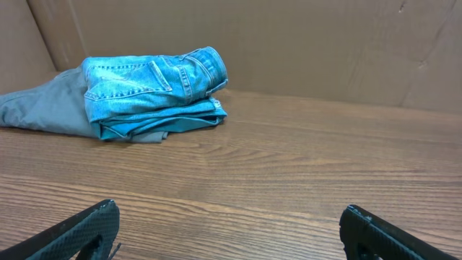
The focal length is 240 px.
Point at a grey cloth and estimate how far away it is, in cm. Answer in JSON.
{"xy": [44, 108], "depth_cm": 40.0}
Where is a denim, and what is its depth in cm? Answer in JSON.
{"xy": [128, 98], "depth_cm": 37.3}
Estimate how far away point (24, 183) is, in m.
0.307
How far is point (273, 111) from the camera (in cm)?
52.9
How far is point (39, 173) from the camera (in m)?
0.324
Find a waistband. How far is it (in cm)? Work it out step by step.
Pixel: (206, 54)
Edges: (197, 50), (225, 79)
Apparent span = √((225 − 197)² + (79 − 50)²) = 40 px
True span ≈ 7.5 cm
Depth = focal length × true span ÷ apparent span = 240 × 7.5 ÷ 40 = 45.0 cm
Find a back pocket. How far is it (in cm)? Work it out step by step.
Pixel: (119, 81)
Edges: (88, 83), (164, 77)
Apparent span = √((164 − 88)² + (83 − 77)²) = 76 px
True span ≈ 12.6 cm
Depth = focal length × true span ÷ apparent span = 240 × 12.6 ÷ 76 = 39.8 cm
